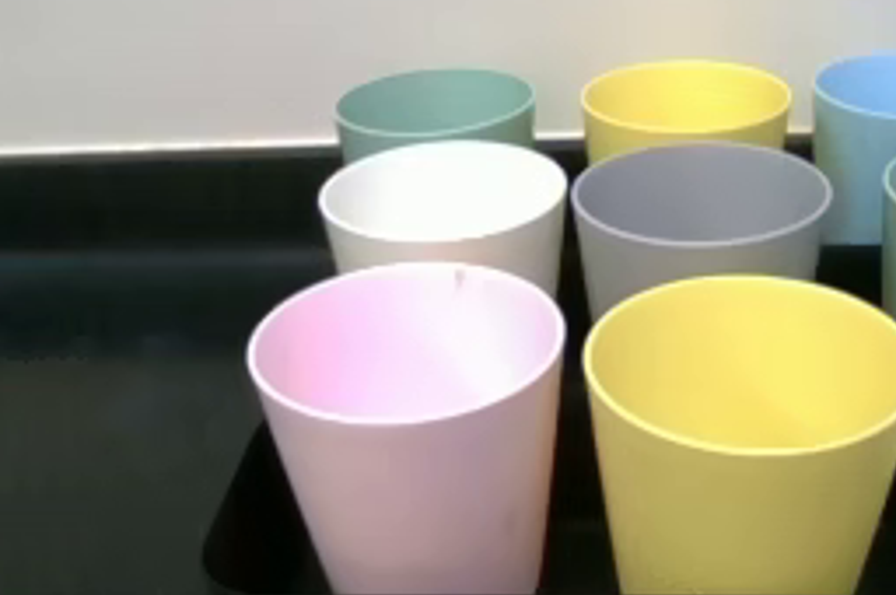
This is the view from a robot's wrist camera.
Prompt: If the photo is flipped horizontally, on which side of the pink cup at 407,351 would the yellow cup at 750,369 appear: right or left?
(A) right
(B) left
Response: B

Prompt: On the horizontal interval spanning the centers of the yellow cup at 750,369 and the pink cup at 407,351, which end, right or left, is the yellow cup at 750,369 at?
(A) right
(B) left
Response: A

